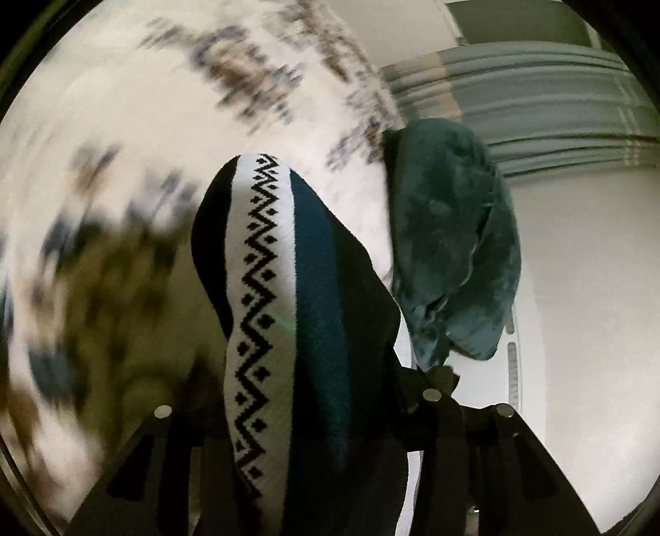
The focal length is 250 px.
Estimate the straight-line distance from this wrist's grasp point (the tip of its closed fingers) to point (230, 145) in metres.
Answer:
0.168

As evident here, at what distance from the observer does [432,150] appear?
1.702ft

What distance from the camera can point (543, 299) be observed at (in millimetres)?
822

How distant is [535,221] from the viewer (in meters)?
1.026

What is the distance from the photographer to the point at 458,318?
25.23 inches

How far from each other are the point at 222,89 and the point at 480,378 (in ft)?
3.503

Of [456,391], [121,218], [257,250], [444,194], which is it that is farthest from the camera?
[456,391]

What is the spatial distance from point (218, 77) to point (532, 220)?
4.918 feet

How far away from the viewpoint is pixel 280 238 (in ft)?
0.244

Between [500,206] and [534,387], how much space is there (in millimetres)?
688

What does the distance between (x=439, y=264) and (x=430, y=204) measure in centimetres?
13.3

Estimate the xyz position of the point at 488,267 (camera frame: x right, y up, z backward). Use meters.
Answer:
(0.465, 0.034, -0.648)

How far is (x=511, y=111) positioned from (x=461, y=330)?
1.196 metres

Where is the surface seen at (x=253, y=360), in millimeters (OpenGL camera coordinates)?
(-20, -21, -60)

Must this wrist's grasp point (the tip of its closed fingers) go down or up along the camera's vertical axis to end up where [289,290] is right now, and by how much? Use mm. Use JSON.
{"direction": "up", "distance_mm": 32}

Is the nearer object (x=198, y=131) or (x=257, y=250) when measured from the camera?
(x=257, y=250)

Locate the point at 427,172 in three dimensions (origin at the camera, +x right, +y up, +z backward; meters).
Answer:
(0.222, 0.245, -0.514)

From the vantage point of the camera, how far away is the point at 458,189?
52.2 centimetres

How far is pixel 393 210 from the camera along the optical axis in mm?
544

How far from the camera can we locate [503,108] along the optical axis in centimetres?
86.1

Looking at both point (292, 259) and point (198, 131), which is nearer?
point (292, 259)

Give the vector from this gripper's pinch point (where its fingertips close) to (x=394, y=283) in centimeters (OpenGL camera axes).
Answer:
(14.1, 2.6, -41.5)

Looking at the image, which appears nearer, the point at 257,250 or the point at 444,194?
the point at 257,250

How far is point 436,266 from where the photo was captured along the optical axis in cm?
51.8

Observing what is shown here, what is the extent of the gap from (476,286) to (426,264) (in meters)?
0.245

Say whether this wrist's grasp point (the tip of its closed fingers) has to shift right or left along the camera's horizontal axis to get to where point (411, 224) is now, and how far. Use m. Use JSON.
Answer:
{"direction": "right", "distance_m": 0.175}

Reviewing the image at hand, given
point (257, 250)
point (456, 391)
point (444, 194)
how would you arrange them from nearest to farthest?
point (257, 250) → point (444, 194) → point (456, 391)
